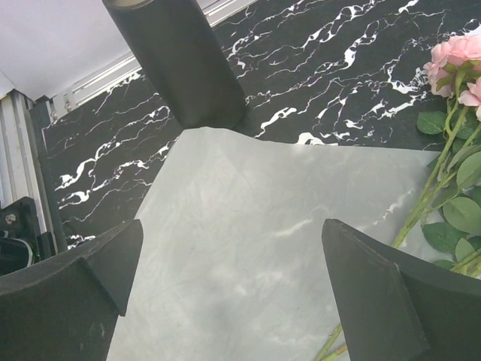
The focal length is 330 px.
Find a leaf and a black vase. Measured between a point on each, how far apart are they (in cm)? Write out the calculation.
Leaf: pixel (442, 235), depth ≈ 33.8 cm
Black vase: pixel (163, 25), depth ≈ 28.4 cm
Offset in the image plane ≈ 33.9 cm
Depth offset = 33.8 - 28.4 = 5.4 cm
Total distance = √(offset in the image plane² + depth offset²) = √(33.9² + 5.4²) = 34.3 cm
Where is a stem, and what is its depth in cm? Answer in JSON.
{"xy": [331, 340], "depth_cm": 33.5}
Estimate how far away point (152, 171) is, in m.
0.464
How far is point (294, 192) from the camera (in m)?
0.390
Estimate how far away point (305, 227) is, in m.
0.380
